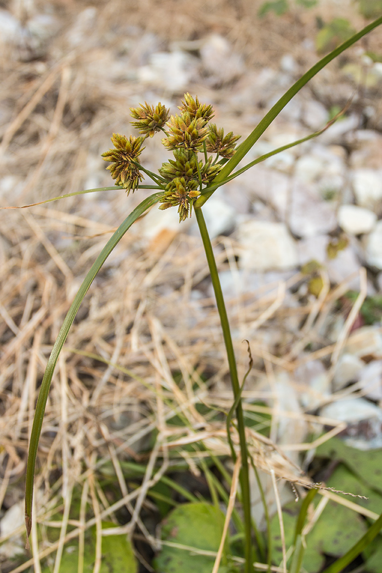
> Distance of the small brown flower spike at (125, 161) from the lens? I need it in centimeters.
25.1 centimetres.
> How far from the sedge inflorescence at (183, 148) is the small brown flower spike at (125, 161)? I need it in centimeters.
2.7 centimetres.
> Depth to the sedge inflorescence, please. I need it in centimeters.
25.3 centimetres.
> What is the depth value of the long green leaf at (59, 347)? I need it in centimeters.
23.6 centimetres.
> Give me the depth of pixel (125, 166). I need it in centimeters.
25.1 centimetres.
> How far into the scene is pixel (194, 130), counting from the camera? I need it in centimeters.
24.8 centimetres.
